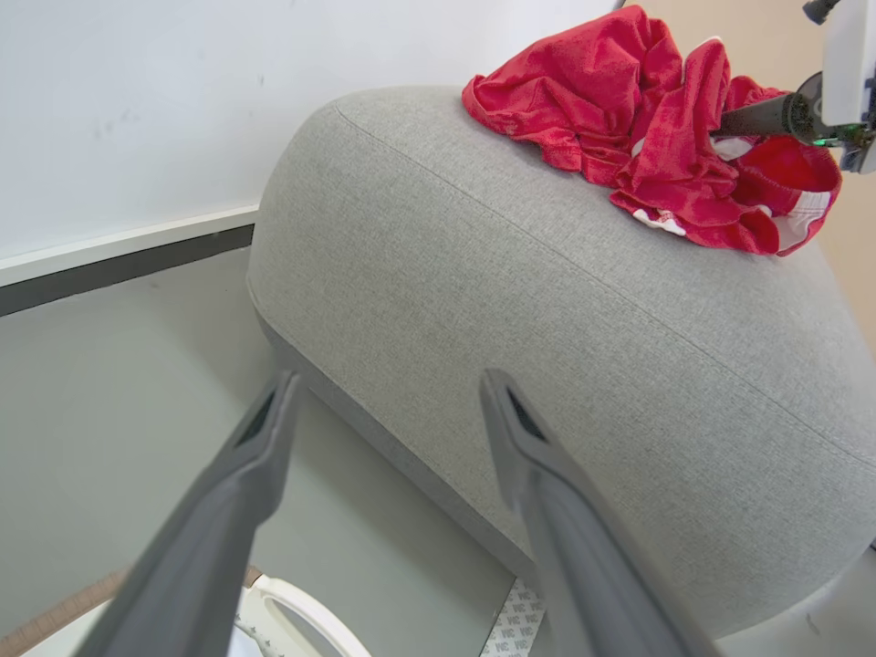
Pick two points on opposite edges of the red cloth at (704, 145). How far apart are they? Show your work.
Real size ≈ 25.2 cm
Opposite edges: (534, 42), (824, 217)
Size in the image = √((824 - 534)² + (217 - 42)²) = 339 px
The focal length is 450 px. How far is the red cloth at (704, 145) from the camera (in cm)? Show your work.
Depth = focal length · real size / size in the image = 450 · 25.2 / 339 = 33.5 cm
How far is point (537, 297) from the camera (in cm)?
30.9
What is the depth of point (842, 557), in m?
0.27
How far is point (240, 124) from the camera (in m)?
0.58
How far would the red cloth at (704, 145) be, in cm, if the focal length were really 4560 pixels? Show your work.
Depth = focal length · real size / size in the image = 4560 · 25.2 / 339 = 339.0 cm
